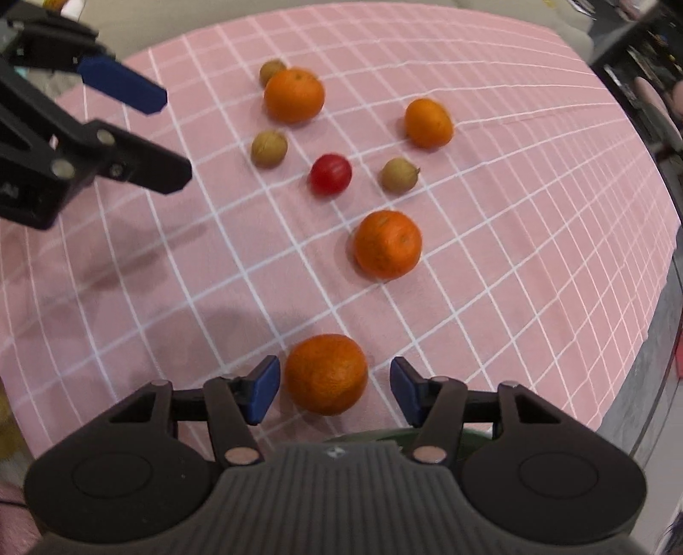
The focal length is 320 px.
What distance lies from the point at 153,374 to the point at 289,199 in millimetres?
147

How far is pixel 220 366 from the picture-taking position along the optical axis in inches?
7.12

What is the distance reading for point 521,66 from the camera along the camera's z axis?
13.71 inches

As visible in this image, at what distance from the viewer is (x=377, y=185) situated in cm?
23.1

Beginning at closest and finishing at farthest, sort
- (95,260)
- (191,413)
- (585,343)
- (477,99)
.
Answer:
(191,413) → (95,260) → (585,343) → (477,99)

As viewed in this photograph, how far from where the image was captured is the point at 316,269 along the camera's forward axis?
0.679 ft

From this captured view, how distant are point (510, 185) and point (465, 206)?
71 millimetres

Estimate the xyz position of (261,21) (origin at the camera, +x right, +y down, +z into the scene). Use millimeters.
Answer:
(-86, -298, 257)

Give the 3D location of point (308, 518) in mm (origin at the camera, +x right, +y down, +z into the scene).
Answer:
(-5, 36, 40)

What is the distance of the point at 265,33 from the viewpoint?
252 millimetres

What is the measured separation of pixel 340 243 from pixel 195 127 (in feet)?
0.489

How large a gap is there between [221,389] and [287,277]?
120 millimetres

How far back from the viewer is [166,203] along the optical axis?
19.4 cm

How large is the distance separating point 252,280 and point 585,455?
18.9 centimetres

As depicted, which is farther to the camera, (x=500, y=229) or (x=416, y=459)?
(x=500, y=229)

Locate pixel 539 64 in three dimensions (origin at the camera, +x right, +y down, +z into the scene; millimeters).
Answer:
(354, -395, 374)

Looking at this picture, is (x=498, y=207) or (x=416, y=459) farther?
(x=498, y=207)

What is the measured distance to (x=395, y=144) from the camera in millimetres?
244

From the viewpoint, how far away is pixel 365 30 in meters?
0.282

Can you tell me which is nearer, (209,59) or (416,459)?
(416,459)

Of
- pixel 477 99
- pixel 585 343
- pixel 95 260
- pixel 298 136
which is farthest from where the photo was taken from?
pixel 477 99

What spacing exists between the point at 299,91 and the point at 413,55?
18.9 cm

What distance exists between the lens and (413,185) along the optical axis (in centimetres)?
22.1
